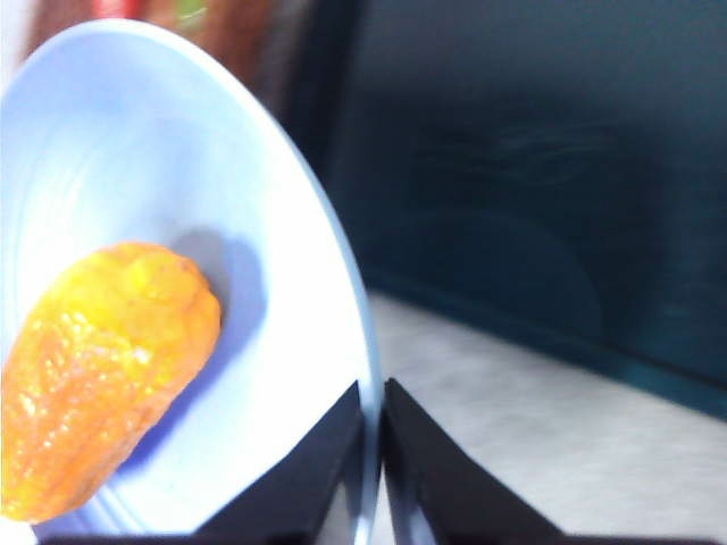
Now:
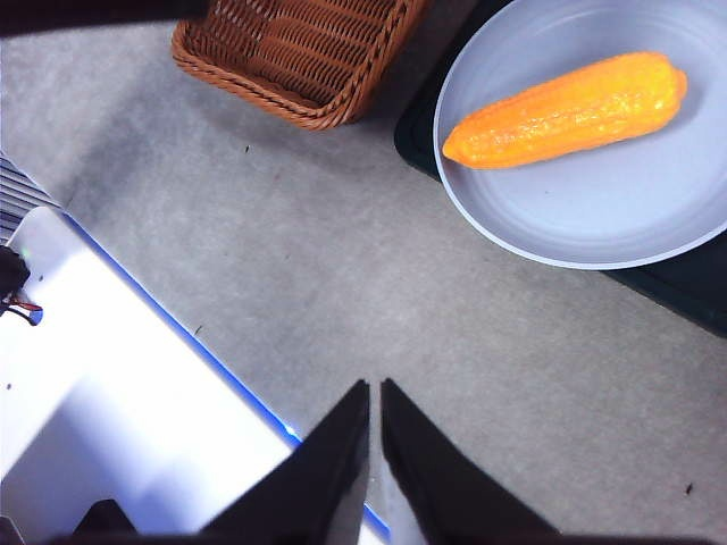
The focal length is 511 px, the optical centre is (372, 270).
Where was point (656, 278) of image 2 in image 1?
[617, 352]
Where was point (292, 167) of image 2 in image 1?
hidden
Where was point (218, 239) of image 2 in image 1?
hidden
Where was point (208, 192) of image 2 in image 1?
hidden
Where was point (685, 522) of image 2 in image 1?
out of view
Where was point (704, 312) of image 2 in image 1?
[707, 394]
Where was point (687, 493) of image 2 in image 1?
out of view
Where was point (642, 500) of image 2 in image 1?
out of view
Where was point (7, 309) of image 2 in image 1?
out of view
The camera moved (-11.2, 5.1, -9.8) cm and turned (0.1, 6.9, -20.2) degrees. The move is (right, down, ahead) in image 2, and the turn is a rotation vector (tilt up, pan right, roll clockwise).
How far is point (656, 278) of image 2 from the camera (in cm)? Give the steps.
Match in image 1: (617, 352)
Lens distortion: small
Corrected for the turn = (617, 352) rotated by (-0.1, -6.9, 20.2) degrees = (506, 415)
Shift in x = 506 − 656 = -150 px
Pixels from centre = 506 − 372 = 134 px
Depth = (focal length × move right − pixels from centre × move ahead) ÷ shift = (511 × (-11.2) − 134 × (-9.8)) ÷ (-150) = (-5723.2 − (-1313.2)) ÷ (-150) = -4410 ÷ (-150) = 29.4 cm
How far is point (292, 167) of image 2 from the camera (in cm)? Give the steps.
Match in image 1: hidden, so can't triangulate
Depth by eye ≈ 42.2 cm
